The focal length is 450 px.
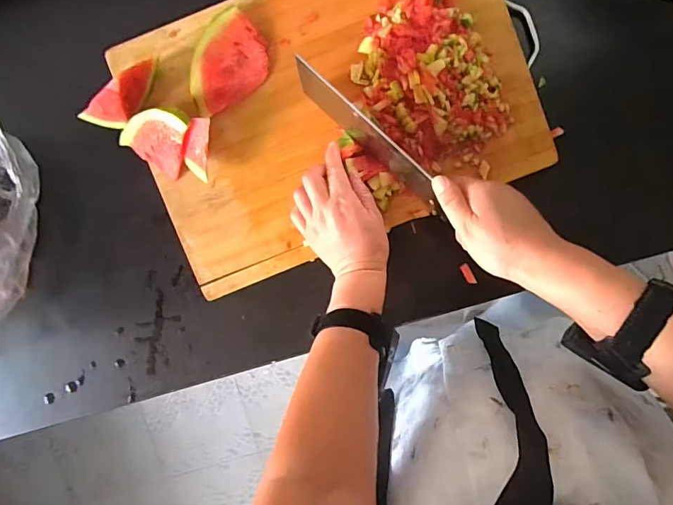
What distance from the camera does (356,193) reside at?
18.26 inches

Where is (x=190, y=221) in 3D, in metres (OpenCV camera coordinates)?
(-0.165, -0.035, 0.516)

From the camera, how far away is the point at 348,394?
0.37 metres

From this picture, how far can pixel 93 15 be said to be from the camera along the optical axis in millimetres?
720

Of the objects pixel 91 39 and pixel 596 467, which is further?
pixel 91 39

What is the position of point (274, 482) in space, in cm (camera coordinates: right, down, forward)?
(-4.2, 15.4, 29.9)

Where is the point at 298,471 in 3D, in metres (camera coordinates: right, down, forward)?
(-0.026, 0.149, 0.303)

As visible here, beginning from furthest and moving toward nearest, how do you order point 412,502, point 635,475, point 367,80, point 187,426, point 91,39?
point 187,426 → point 91,39 → point 367,80 → point 412,502 → point 635,475

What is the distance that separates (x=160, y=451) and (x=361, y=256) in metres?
1.28

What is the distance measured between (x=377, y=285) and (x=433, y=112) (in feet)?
0.63

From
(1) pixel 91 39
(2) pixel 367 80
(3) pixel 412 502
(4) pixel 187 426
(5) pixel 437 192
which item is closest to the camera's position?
(3) pixel 412 502

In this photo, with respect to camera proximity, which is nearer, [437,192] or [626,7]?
[437,192]

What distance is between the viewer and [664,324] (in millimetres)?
292

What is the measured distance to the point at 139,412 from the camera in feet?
4.52

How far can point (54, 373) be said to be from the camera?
54.8cm

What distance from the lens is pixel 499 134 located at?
48.9 cm

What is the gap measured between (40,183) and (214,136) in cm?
21.3

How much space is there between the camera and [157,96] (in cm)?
51.0

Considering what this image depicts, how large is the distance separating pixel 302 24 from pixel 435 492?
1.543 feet

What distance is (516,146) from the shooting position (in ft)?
1.63

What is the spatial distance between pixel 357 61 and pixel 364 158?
10.9cm

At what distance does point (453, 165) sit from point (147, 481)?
145.2 cm

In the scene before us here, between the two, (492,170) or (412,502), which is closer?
(412,502)
